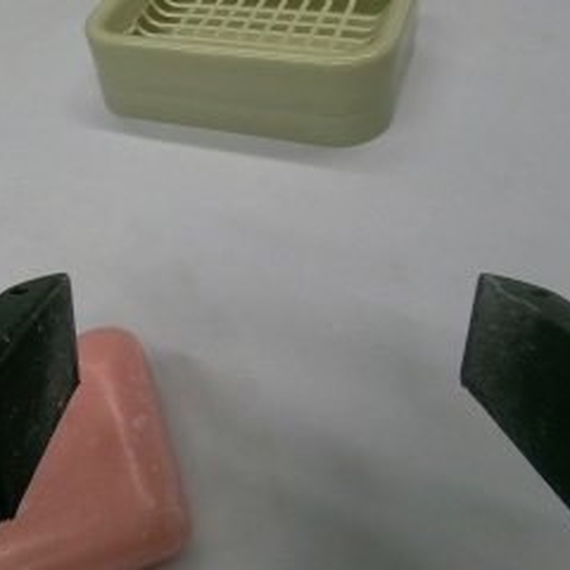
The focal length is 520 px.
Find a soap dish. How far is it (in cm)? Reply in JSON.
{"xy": [267, 67], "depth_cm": 17.5}
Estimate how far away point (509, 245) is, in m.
0.156
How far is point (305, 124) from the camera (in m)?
0.187
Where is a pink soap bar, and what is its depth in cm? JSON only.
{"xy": [103, 516], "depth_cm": 10.4}
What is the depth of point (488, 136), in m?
0.184
